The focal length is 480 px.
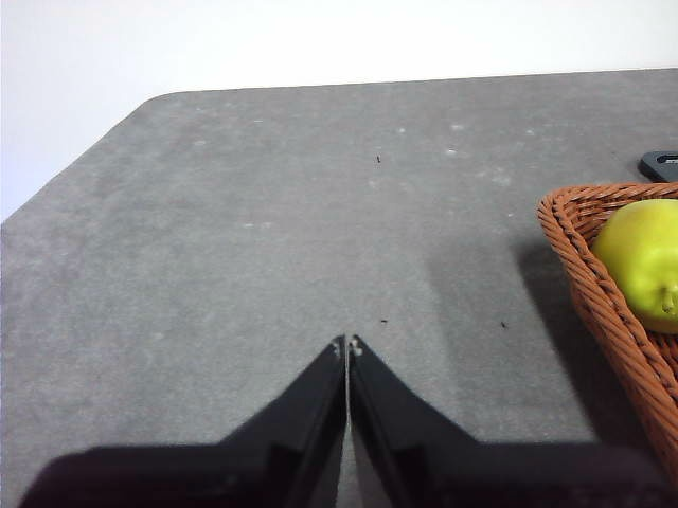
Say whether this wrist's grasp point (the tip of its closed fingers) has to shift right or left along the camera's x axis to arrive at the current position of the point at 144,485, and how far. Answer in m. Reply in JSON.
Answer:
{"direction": "left", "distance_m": 0.022}

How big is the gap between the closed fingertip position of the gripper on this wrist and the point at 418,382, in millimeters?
142

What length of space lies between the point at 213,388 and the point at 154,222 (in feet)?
0.670

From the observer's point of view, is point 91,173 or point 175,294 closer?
point 175,294

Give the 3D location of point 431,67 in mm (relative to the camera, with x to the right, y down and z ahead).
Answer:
(126, -278, 715)

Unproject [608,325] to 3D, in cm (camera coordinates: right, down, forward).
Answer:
(11.1, 3.0, 20.6)

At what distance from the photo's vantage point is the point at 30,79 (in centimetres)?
71.7

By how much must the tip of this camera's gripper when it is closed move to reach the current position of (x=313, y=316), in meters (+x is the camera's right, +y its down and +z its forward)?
(-0.022, 0.013, 0.177)

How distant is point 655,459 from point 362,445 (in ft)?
0.595

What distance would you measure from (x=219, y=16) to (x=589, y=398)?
66.6cm

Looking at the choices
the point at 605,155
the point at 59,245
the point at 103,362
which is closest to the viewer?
the point at 103,362

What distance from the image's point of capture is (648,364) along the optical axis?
0.611 feet

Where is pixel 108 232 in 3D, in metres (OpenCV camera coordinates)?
(-0.202, -0.019, 0.410)

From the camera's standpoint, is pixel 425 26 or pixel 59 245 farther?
pixel 425 26

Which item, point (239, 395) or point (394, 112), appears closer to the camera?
point (239, 395)

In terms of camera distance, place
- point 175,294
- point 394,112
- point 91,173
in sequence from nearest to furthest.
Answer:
1. point 175,294
2. point 91,173
3. point 394,112

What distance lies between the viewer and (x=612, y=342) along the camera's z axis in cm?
20.0

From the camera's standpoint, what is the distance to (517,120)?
0.566m

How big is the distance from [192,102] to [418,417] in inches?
27.54

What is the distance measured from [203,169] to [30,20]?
1.372ft

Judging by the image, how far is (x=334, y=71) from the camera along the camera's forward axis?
0.720 meters

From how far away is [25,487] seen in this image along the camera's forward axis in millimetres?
225

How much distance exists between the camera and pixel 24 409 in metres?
0.262

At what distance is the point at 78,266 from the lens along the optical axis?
1.215ft

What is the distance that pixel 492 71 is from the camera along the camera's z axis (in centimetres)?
71.7

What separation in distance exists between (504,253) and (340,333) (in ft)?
0.467

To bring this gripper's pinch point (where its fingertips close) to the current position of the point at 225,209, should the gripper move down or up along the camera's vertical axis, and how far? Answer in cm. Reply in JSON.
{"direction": "up", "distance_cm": 6.8}
